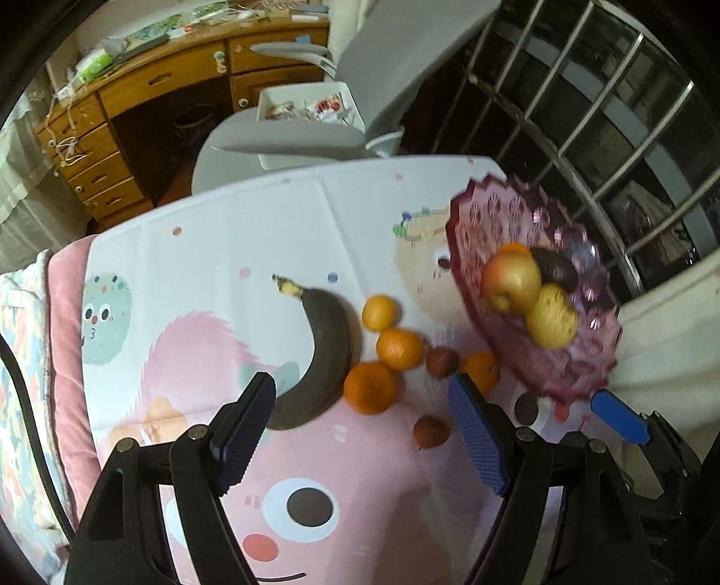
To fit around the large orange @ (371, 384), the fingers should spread 43 millimeters.
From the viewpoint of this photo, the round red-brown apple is 236 millimeters away.
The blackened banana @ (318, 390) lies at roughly 211 millimeters from the camera.
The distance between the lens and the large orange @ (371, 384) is 208 millimeters.
